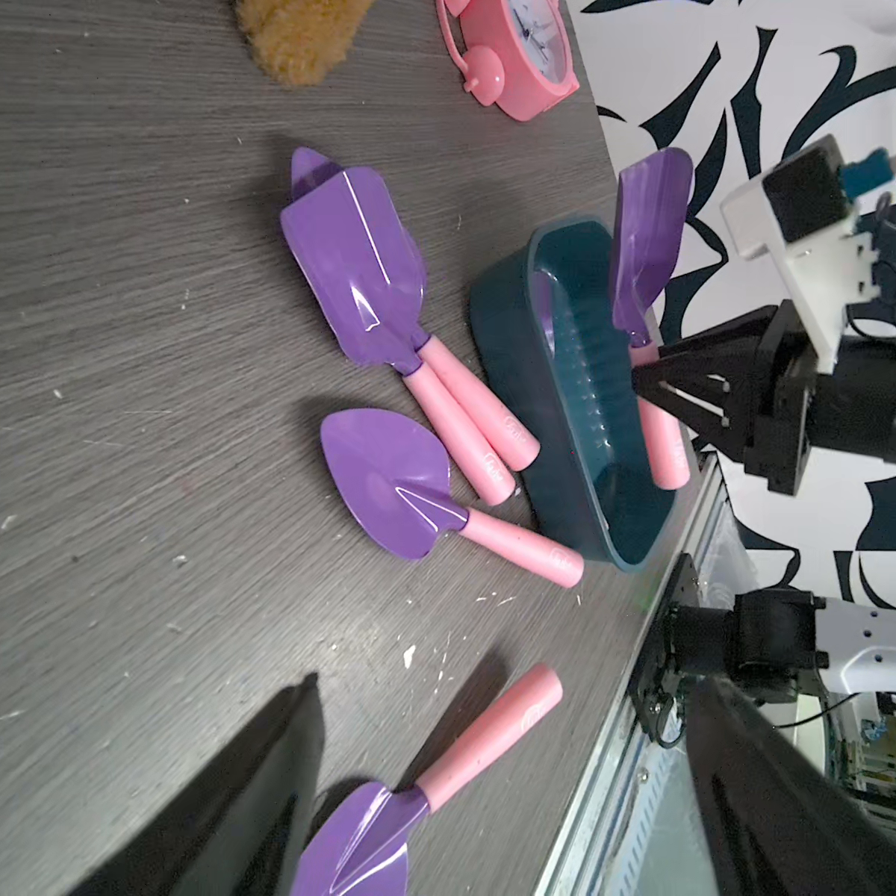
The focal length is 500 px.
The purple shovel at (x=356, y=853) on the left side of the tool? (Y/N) Y
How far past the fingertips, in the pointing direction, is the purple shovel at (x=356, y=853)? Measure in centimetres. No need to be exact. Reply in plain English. Ignoring sideways offset, the purple shovel at (x=356, y=853) is ahead of the fingertips along the gripper's axis by 6cm.
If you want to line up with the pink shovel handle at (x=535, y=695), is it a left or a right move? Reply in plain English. The lateral correction needed for the pink shovel handle at (x=535, y=695) is to the right.
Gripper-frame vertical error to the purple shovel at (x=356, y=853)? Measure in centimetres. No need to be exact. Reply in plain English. The up/down offset of the purple shovel at (x=356, y=853) from the tool axis, in the end effector's frame, is 19cm down.
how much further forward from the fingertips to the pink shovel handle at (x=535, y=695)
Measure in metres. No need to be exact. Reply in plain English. Along where the gripper points, the separation between its tips and the pink shovel handle at (x=535, y=695) is 0.14m.
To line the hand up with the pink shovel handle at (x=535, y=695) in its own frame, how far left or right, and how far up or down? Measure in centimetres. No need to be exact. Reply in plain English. The alignment correction needed for the pink shovel handle at (x=535, y=695) in gripper coordinates is 2cm right and 19cm down.
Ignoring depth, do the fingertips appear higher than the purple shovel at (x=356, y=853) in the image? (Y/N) Y.
